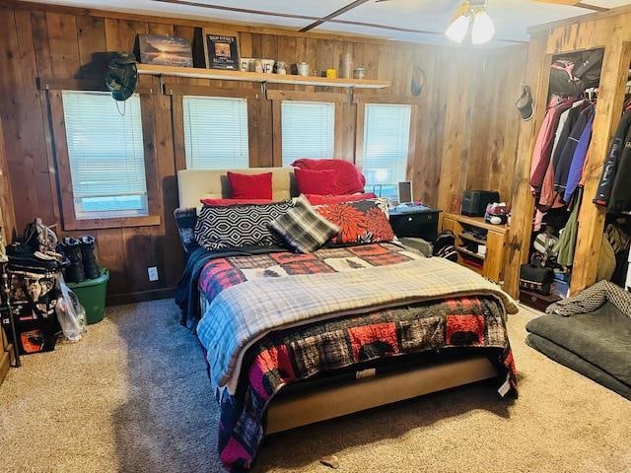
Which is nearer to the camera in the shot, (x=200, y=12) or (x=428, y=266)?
(x=428, y=266)

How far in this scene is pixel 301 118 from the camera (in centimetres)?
419

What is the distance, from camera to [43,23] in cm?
328

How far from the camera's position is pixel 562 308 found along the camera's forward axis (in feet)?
10.6

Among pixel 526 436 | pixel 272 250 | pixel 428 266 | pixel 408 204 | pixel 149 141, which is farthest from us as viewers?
pixel 408 204

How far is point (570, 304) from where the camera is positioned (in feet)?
10.6

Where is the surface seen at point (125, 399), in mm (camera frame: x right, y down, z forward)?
(-1055, 907, 2504)

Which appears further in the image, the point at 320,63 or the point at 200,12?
the point at 320,63

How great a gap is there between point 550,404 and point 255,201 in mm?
2393

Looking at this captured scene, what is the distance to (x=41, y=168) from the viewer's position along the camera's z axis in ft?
11.4

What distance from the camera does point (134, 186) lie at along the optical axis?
12.4 ft

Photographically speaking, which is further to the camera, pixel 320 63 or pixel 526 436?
pixel 320 63

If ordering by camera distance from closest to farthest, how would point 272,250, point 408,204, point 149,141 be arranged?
point 272,250, point 149,141, point 408,204

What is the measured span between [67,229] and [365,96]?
289 centimetres

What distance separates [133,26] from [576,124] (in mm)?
3498

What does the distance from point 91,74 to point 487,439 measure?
3.62 metres

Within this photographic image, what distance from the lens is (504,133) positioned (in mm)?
4543

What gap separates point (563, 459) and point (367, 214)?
200 centimetres

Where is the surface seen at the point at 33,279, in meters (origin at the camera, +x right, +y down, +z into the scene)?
(-1.83, 0.28, 2.92)

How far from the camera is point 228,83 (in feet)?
12.7

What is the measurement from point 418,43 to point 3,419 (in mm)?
4383

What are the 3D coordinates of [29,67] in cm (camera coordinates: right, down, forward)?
(-210, -124, 330)

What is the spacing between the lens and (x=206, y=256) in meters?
3.04
